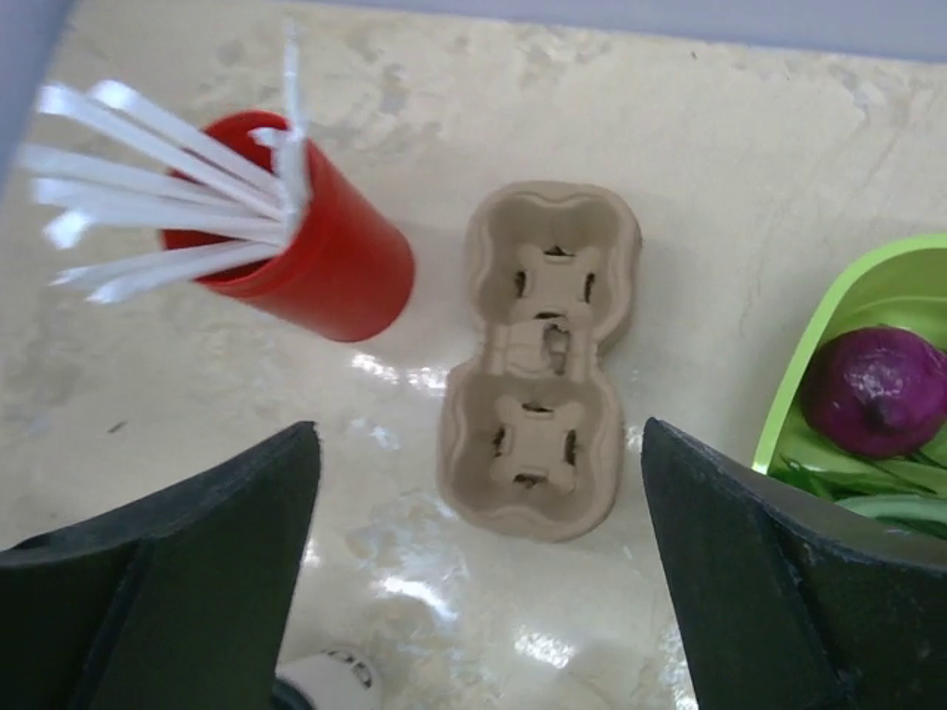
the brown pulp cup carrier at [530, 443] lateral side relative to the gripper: right
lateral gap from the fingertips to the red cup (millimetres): 90 to the left
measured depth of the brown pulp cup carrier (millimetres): 375
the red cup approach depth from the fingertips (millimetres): 194
